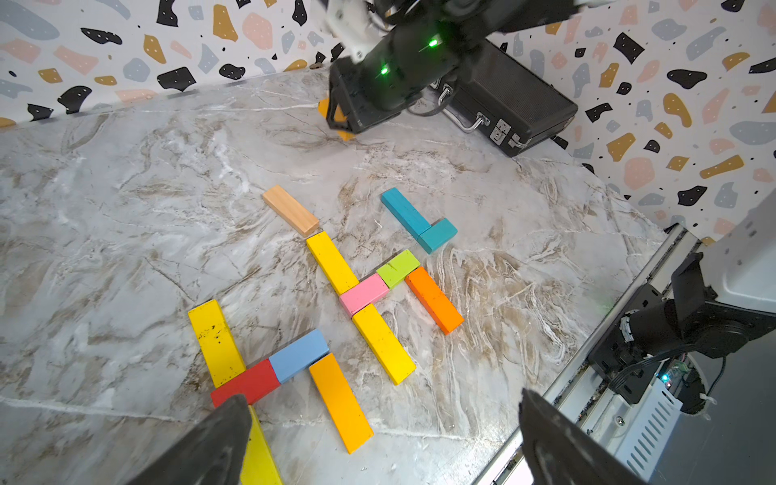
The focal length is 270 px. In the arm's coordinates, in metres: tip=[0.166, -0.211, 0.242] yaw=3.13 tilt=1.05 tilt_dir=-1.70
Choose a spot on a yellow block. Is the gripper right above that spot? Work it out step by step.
Yellow block: at (258, 454)
Spot straight below the gripper: (342, 427)
Offset right in the image ≈ -0.077 m
Offset up in the image ≈ -0.020 m
Image right, in the arm's axes = (cos(yaw), sin(yaw)) = (cos(3.13), sin(3.13)) = (-1.000, 0.012)
Image up, in the arm's axes = (-sin(yaw), cos(yaw)) = (-0.012, -1.000)
Move = offset right * image right + offset up * image up = -0.077 * (-1.000, 0.012) + (-0.020) * (-0.012, -1.000) = (0.077, 0.019) m
New position = tip + move = (0.166, -0.211) + (0.077, 0.019) = (0.243, -0.192) m
Distance to move = sqrt(0.077^2 + 0.019^2) = 0.079 m
Lined up (within 0.02 m)? 0.079 >= 0.02, so no
